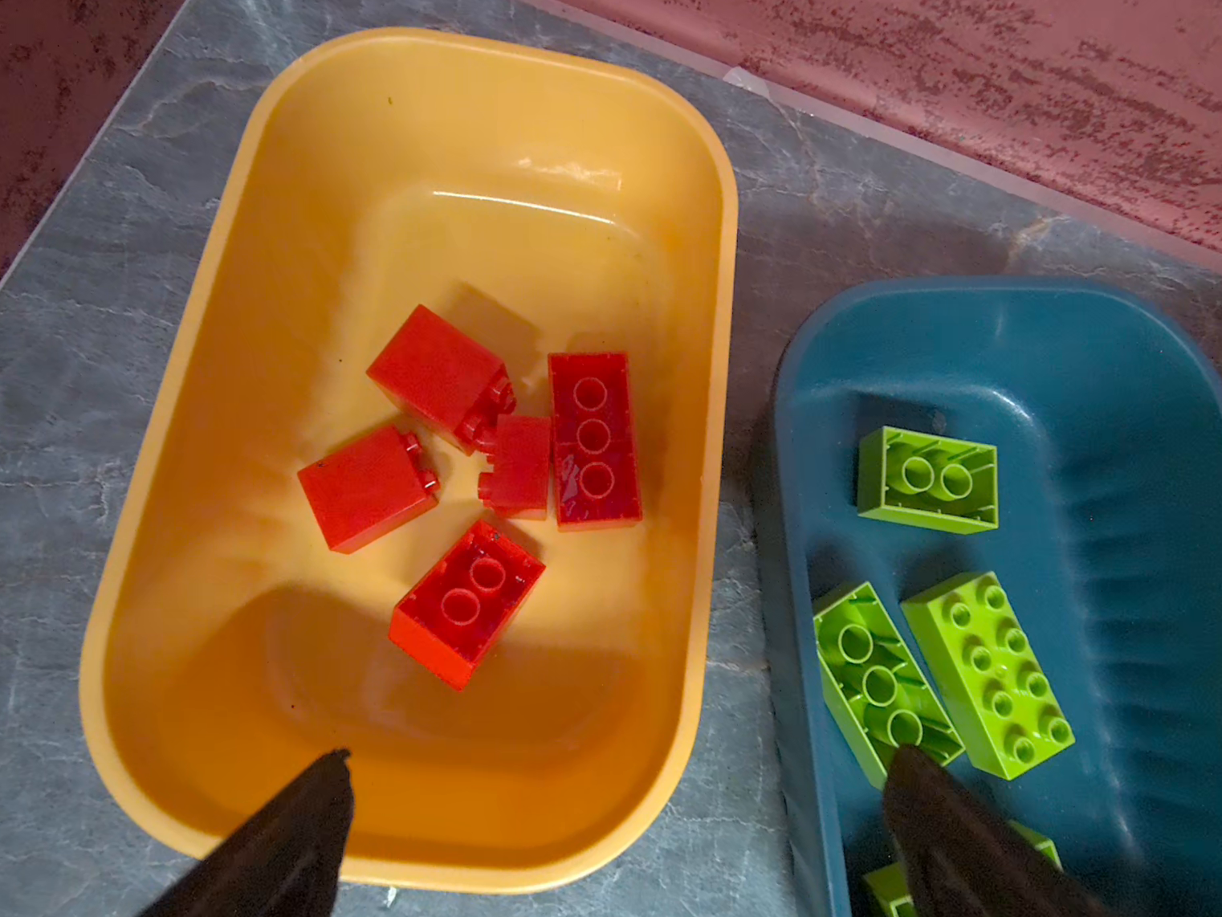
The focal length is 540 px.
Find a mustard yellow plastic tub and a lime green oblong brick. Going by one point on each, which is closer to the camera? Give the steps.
Mustard yellow plastic tub: pixel (499, 184), depth: about 23.9 cm
Lime green oblong brick: pixel (879, 699), depth: about 19.8 cm
Compare the depths: 19.8 < 23.9
Closer to the camera: lime green oblong brick
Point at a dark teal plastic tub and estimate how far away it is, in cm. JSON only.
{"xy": [1195, 803], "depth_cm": 19.4}
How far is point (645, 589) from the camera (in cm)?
21.1
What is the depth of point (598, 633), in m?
0.21
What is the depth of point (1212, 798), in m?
0.19
